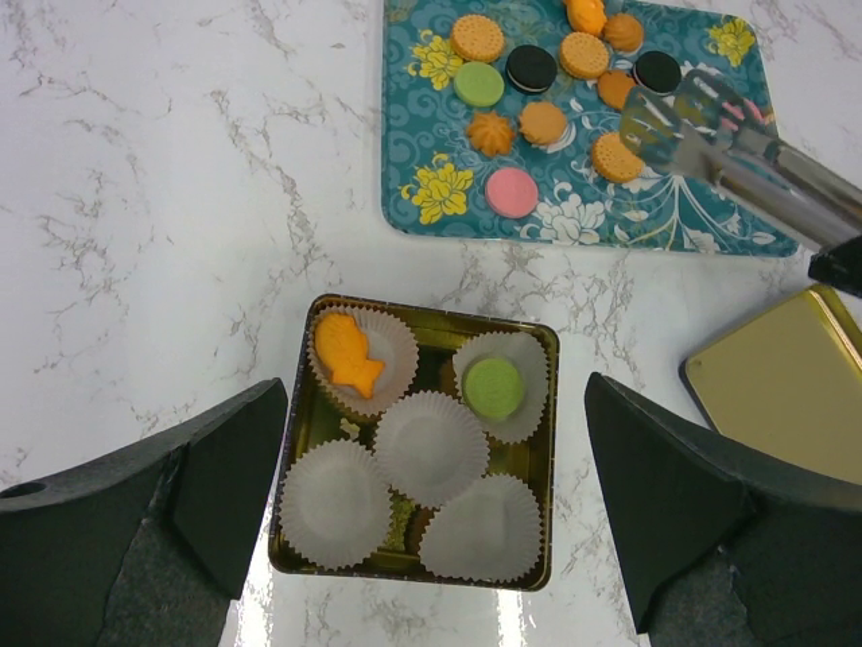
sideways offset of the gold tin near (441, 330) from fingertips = Right 0.4 centimetres.
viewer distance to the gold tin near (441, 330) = 37.6 centimetres.
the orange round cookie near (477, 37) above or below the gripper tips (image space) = Above.
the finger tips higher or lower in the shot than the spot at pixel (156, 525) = Higher.
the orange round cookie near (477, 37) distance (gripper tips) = 42.1 centimetres.
